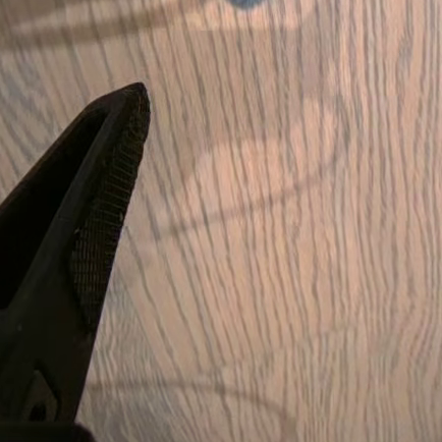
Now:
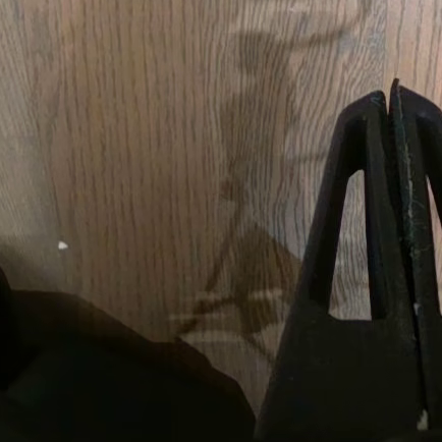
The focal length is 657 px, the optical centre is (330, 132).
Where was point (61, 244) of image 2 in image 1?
out of view
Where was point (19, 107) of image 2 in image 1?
out of view
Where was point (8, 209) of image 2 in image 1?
out of view
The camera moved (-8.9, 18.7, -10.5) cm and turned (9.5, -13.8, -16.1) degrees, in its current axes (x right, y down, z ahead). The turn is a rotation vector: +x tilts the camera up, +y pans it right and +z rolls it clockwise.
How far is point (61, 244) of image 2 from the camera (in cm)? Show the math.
Same point in image 1: out of view, so can't triangulate
Depth ~ 51.9 cm
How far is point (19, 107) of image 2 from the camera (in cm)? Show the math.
Same point in image 1: out of view, so can't triangulate
Depth ~ 47.3 cm
